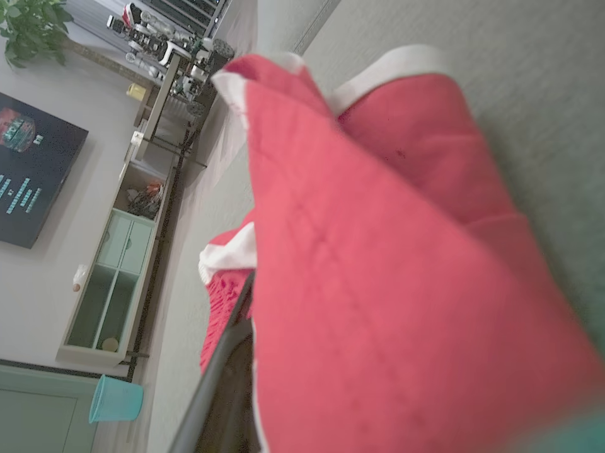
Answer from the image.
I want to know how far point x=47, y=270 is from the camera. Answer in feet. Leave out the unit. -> 6.3
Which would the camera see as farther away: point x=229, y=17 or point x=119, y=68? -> point x=229, y=17
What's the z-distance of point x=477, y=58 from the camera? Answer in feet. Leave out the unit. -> 0.5
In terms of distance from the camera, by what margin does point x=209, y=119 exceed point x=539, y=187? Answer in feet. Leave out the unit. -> 8.5
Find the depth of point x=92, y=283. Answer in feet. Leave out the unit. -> 6.3
